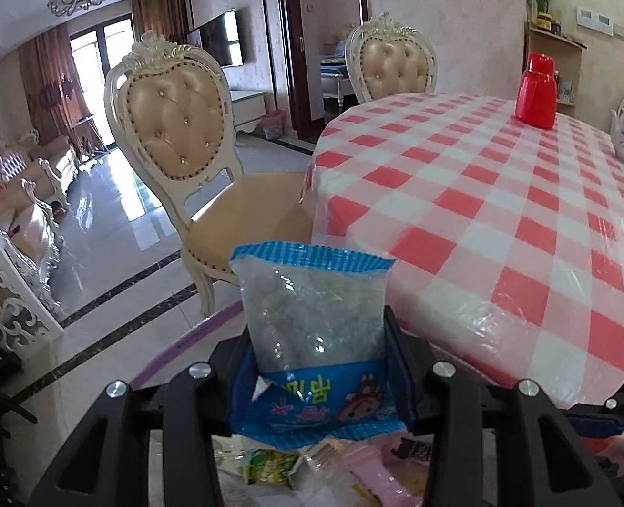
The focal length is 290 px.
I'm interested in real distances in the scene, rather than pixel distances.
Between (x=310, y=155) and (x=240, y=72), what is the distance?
1631 millimetres

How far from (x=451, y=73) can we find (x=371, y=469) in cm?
177.8

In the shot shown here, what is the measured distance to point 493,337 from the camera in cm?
19.3

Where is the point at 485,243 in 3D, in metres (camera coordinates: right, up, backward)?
(0.185, 0.009, -0.277)

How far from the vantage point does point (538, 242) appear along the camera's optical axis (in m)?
0.268

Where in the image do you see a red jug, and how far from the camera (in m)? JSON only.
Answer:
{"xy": [536, 89], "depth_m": 0.561}

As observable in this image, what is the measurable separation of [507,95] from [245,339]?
1691mm

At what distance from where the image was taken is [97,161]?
11.386 feet

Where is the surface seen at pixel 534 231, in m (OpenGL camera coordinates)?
(0.271, 0.025, -0.283)

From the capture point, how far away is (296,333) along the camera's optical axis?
0.309ft

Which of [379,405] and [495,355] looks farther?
[495,355]

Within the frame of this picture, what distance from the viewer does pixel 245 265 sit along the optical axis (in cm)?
10.1

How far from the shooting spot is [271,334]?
0.094 metres

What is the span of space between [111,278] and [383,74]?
1851mm

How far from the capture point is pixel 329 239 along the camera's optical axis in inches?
14.21

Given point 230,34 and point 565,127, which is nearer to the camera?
point 565,127

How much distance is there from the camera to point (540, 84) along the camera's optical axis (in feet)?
1.785
